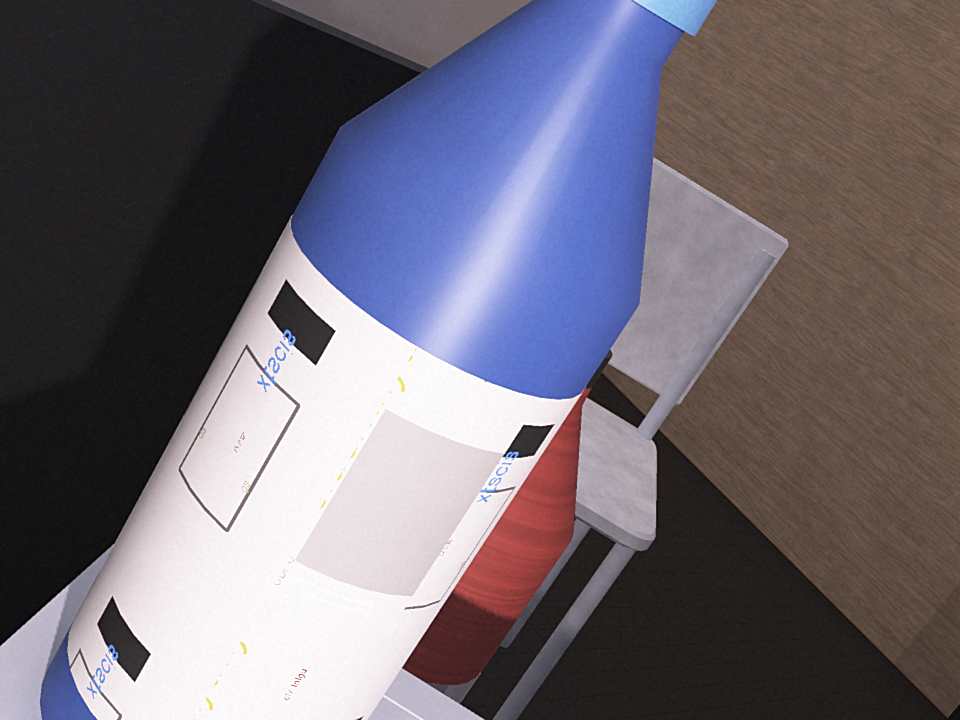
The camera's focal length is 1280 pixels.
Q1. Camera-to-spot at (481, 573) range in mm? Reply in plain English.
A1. The z-distance from the camera to the spot at (481, 573) is 526 millimeters.

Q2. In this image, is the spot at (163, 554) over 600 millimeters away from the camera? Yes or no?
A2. No

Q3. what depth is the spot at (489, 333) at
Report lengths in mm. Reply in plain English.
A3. The spot at (489, 333) lies at roughly 221 millimeters from the camera.

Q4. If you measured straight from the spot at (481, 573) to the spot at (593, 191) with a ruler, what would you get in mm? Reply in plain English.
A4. The distance separating the spot at (481, 573) and the spot at (593, 191) is roughly 326 millimeters.

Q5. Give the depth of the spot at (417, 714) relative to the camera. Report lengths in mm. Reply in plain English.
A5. Along the camera's viewing axis, the spot at (417, 714) is 342 millimeters out.

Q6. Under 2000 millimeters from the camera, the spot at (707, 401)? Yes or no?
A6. No

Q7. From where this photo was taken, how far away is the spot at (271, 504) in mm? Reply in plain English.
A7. The spot at (271, 504) has a depth from the camera of 235 millimeters.

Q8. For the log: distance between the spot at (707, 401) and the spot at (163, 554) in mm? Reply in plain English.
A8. The actual distance between the spot at (707, 401) and the spot at (163, 554) is close to 3526 millimeters.

